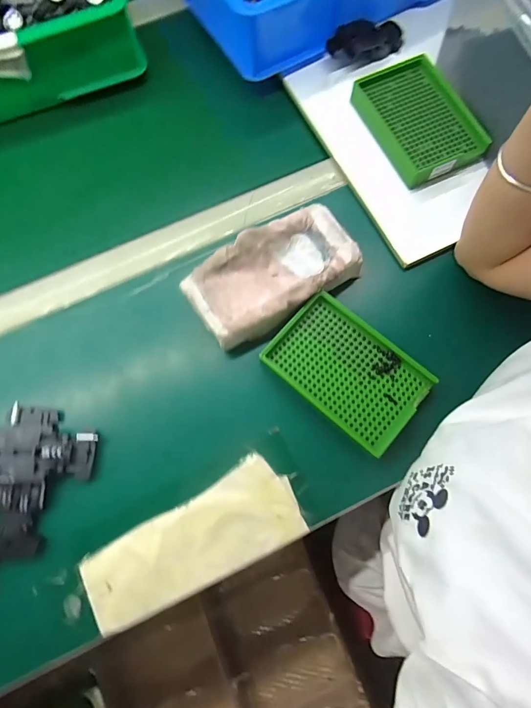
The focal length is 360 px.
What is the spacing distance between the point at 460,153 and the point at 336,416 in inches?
12.11

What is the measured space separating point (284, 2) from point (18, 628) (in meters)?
0.62

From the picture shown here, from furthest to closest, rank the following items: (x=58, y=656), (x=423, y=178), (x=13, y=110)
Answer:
1. (x=13, y=110)
2. (x=423, y=178)
3. (x=58, y=656)

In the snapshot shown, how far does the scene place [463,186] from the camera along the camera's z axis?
0.38 metres

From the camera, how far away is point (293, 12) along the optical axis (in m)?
0.38

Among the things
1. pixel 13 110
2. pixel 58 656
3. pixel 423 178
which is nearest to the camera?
pixel 58 656

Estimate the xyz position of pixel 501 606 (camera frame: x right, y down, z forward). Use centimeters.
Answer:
(9.8, 10.5, 14.9)

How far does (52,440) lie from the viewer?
323mm

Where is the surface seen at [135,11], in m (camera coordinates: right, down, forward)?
(-0.176, -0.462, 0.485)

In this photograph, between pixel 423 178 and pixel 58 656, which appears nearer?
pixel 58 656

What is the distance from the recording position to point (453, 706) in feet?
0.51

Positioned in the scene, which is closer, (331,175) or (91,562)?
(91,562)

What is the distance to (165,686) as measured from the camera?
47.9 cm

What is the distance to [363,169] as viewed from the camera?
46.0cm

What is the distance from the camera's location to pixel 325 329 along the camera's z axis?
0.35 m

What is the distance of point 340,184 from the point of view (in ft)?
1.33

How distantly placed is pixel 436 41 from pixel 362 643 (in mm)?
751

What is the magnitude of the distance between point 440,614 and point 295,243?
31.1cm

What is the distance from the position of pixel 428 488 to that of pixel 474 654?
0.296 ft

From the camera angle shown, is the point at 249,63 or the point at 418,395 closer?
the point at 418,395

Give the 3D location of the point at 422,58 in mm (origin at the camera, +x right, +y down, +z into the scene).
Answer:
(174, -327, 399)

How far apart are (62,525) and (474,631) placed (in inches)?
12.46

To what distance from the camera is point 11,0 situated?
1.299 ft
